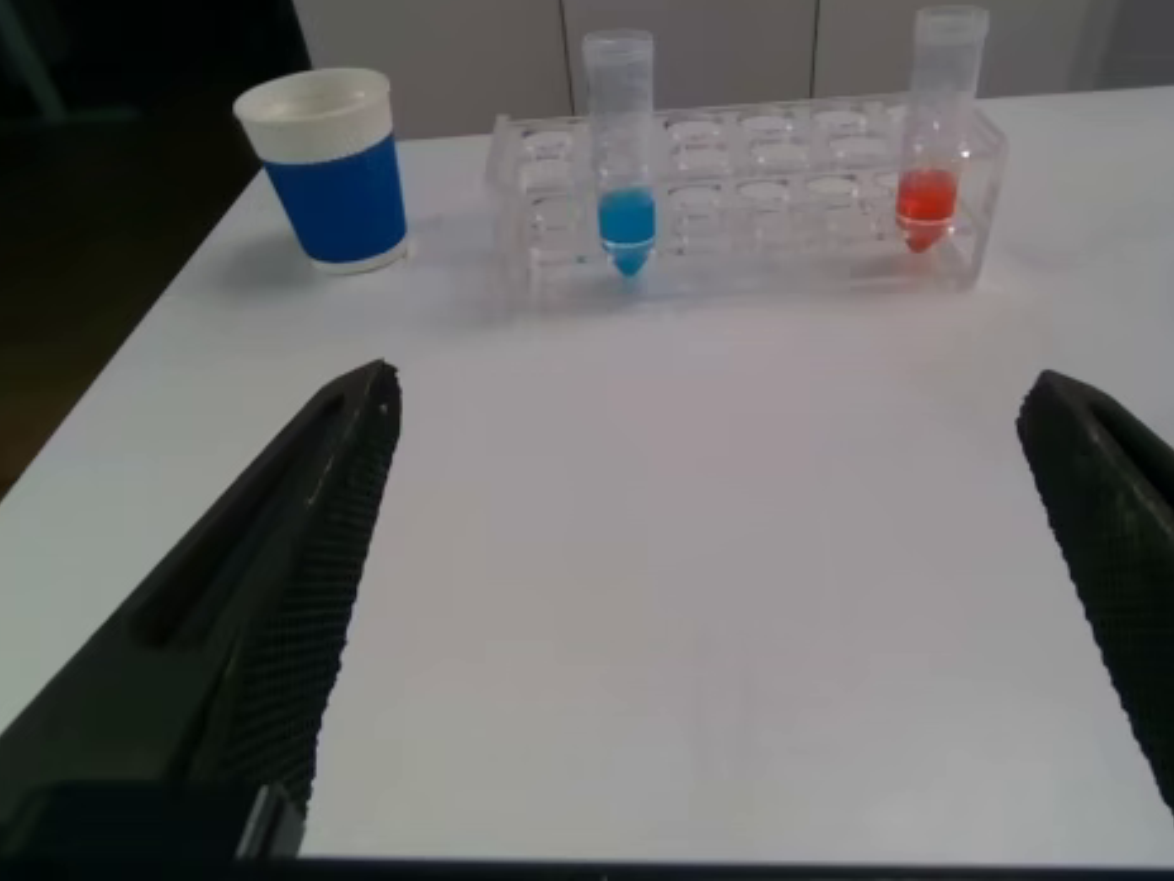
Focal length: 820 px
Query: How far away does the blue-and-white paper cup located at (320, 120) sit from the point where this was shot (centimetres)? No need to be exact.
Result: ~39 centimetres
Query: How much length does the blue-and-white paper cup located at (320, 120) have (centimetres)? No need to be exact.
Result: ~11 centimetres
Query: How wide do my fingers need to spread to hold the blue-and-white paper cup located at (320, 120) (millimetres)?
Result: ~64 millimetres
